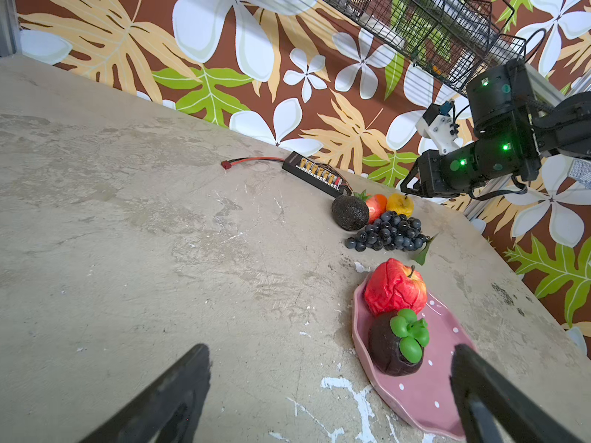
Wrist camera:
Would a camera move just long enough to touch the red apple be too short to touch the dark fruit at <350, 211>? yes
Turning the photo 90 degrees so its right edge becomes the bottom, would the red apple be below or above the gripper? below
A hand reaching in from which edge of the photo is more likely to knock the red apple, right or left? right
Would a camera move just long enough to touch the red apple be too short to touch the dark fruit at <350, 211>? yes
